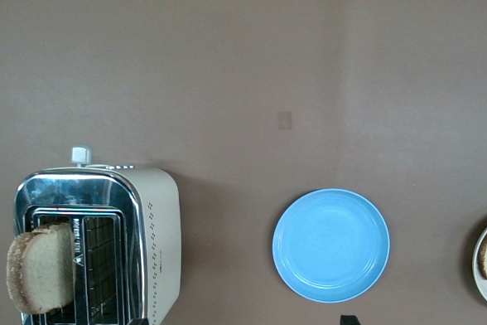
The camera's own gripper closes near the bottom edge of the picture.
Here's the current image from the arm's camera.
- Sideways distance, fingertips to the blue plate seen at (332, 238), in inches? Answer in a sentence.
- Laterally, the blue plate seen at (332, 238) lies away from the gripper tips by 4.8 inches to the right.
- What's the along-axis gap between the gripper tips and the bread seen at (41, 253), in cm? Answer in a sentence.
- For the fingertips to be even with the bread seen at (41, 253), the arm must advance 19.2 centimeters.
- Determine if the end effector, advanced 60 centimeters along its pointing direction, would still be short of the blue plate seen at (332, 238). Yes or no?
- no
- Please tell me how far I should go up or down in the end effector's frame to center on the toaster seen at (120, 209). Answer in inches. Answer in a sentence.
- The up/down offset of the toaster seen at (120, 209) from the tool axis, in the end effector's frame, is 1.4 inches up.
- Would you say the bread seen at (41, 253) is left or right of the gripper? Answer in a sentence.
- To bring the tool in line with the bread seen at (41, 253), nudge it left.
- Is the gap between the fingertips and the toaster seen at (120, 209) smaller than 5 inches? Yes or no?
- no
